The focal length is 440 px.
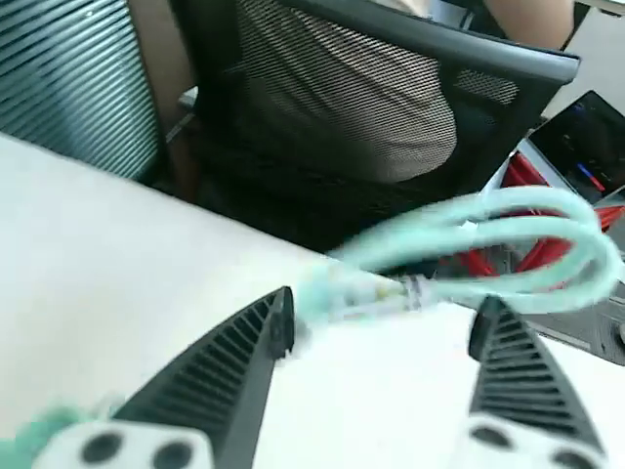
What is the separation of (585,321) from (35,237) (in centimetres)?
153.3

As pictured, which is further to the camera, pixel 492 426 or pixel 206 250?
pixel 206 250

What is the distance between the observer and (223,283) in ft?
1.33

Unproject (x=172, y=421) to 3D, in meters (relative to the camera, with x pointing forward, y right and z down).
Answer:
(0.081, -0.025, 0.035)

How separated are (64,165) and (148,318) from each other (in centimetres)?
20.2

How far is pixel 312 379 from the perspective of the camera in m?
0.36

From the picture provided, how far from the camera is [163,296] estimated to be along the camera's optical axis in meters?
0.39

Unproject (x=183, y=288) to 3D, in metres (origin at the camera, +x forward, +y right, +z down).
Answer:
(0.397, -0.111, 0.054)

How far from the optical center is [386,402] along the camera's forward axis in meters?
0.36

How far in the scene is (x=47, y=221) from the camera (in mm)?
417

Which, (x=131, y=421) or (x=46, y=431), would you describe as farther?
(x=46, y=431)

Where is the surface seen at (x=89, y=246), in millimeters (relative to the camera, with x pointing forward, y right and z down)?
(408, -199, 17)

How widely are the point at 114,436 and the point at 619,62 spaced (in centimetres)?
203.1

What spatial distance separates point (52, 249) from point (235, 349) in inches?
14.37

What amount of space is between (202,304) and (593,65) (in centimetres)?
182.0

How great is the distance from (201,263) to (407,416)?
8.74 inches

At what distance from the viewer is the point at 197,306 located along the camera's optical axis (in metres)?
0.39

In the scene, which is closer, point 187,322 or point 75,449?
point 75,449

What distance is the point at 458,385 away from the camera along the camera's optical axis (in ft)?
1.24

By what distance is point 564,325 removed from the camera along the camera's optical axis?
1380 millimetres

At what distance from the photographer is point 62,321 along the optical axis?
1.193ft
